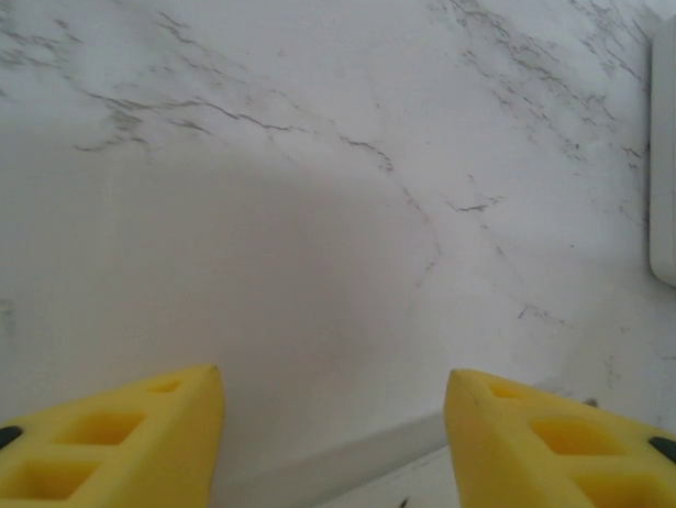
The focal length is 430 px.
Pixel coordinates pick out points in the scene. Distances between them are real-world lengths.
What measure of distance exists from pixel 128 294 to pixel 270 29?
0.078 meters

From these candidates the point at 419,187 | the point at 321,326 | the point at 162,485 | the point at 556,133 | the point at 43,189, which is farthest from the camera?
the point at 556,133

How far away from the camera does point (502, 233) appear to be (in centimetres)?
14.7

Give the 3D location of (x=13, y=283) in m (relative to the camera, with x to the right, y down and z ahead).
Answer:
(-0.062, 0.006, 0.080)

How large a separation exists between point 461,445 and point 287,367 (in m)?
0.043

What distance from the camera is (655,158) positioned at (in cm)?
19.3

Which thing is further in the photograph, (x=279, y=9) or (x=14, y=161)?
(x=279, y=9)

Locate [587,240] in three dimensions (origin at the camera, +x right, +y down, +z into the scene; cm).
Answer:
(9.8, -0.5, 17.0)

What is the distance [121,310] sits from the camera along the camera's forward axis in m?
0.089

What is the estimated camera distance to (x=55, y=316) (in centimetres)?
8.3

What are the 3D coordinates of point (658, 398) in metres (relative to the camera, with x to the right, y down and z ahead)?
(0.134, 0.060, 0.180)

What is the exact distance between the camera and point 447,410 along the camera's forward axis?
0.094 meters

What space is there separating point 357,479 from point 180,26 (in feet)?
0.396

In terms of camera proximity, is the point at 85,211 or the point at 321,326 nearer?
the point at 85,211

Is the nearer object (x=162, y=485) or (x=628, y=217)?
(x=162, y=485)

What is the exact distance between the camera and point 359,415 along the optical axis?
0.112m

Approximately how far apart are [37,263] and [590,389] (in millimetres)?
177

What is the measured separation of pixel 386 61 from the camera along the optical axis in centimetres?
13.2

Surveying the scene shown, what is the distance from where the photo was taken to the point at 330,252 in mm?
114

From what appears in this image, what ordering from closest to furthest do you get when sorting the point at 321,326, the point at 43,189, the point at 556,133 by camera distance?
1. the point at 43,189
2. the point at 321,326
3. the point at 556,133

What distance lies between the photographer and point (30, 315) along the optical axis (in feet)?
0.266

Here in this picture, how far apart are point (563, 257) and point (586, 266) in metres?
0.014

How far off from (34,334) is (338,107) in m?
0.091
